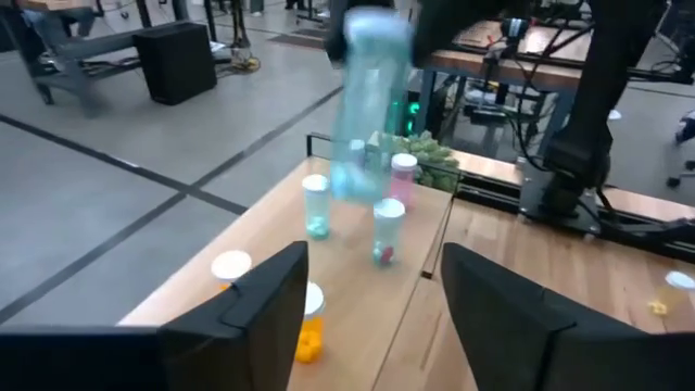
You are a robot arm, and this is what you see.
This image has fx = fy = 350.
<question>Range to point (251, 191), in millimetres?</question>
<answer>2066 mm from the camera.</answer>
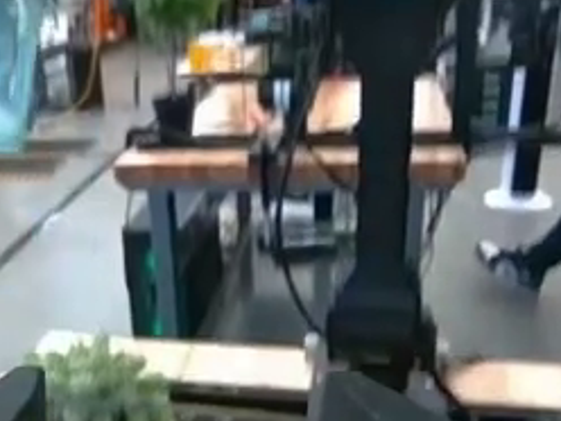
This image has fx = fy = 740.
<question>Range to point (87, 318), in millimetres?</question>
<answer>2699 mm from the camera.</answer>
